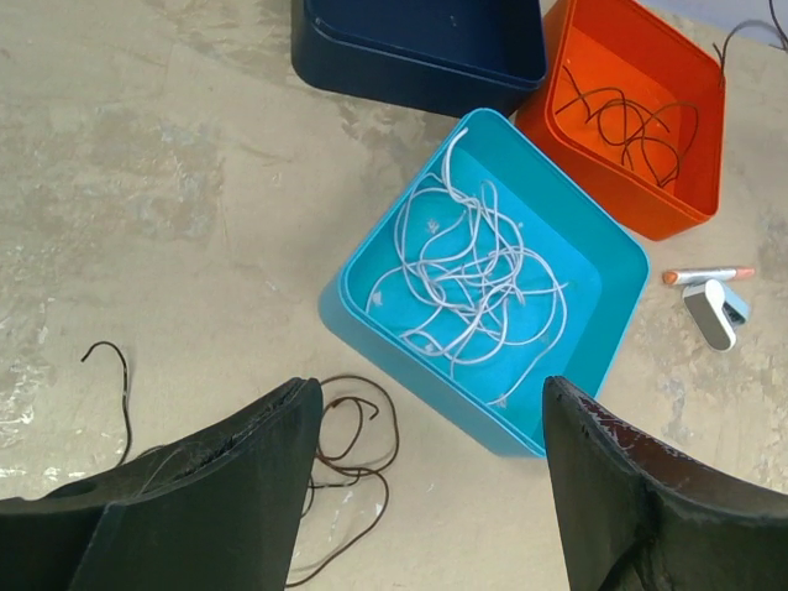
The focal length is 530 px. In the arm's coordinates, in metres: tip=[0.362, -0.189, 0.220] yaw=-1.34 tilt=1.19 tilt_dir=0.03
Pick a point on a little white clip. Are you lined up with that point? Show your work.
Little white clip: at (716, 313)
Going straight down, the gripper lands at: (297, 434)
Offset right in the image ~ 0.353 m
Offset up in the image ~ 0.114 m
Image right, in the arm's axes = (cos(yaw), sin(yaw)) = (cos(-1.34), sin(-1.34)) = (0.229, -0.973)
Image up, in the arm's axes = (-sin(yaw), cos(yaw)) = (0.973, 0.229)
Move = offset right * image right + offset up * image up = 0.353 * (0.229, -0.973) + 0.114 * (0.973, 0.229) = (0.192, -0.317) m
New position = tip + move = (0.362, -0.189) + (0.192, -0.317) = (0.554, -0.506) m
Distance to move = sqrt(0.192**2 + (-0.317)**2) = 0.371 m
Lined up (within 0.02 m)? 0.371 >= 0.02, so no
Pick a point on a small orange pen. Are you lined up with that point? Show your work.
Small orange pen: at (704, 275)
Going straight down, the gripper lands at: (297, 434)
Offset right in the image ~ 0.361 m
Offset up in the image ~ 0.156 m
Image right, in the arm's axes = (cos(yaw), sin(yaw)) = (cos(-1.34), sin(-1.34)) = (0.229, -0.973)
Image up, in the arm's axes = (-sin(yaw), cos(yaw)) = (0.973, 0.229)
Move = offset right * image right + offset up * image up = 0.361 * (0.229, -0.973) + 0.156 * (0.973, 0.229) = (0.234, -0.316) m
New position = tip + move = (0.362, -0.189) + (0.234, -0.316) = (0.596, -0.505) m
Distance to move = sqrt(0.234**2 + (-0.316)**2) = 0.393 m
Lined up (within 0.02 m)? 0.393 >= 0.02, so no
